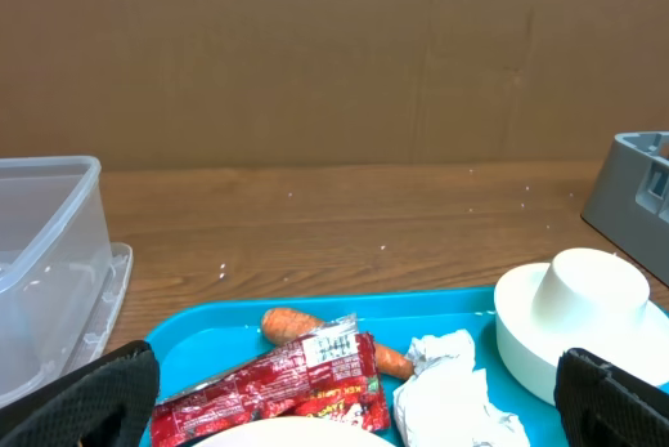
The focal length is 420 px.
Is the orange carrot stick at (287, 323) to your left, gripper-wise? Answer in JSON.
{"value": true}
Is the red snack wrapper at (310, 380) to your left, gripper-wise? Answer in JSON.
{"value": true}
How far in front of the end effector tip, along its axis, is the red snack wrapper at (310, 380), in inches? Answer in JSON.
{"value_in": 4.7}
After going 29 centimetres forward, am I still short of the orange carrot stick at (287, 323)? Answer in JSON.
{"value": false}
